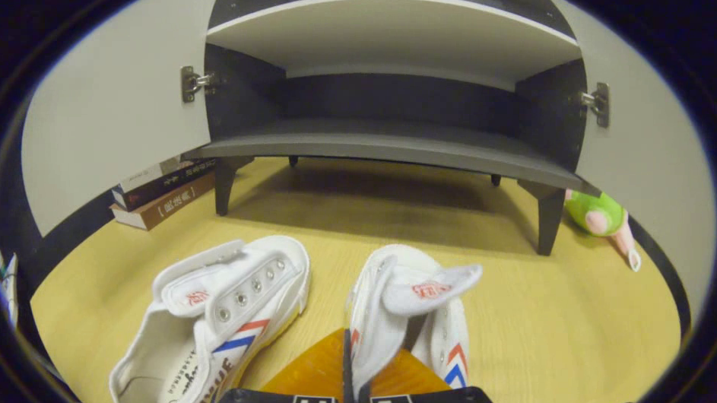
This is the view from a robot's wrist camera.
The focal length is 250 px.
shallower of the spot at (409, 401) and the cabinet near (394, 146)	the spot at (409, 401)
shallower of the table near (547, 321) and the spot at (335, 239)	the table near (547, 321)
shallower of the spot at (394, 118) and the spot at (224, 368)	the spot at (224, 368)
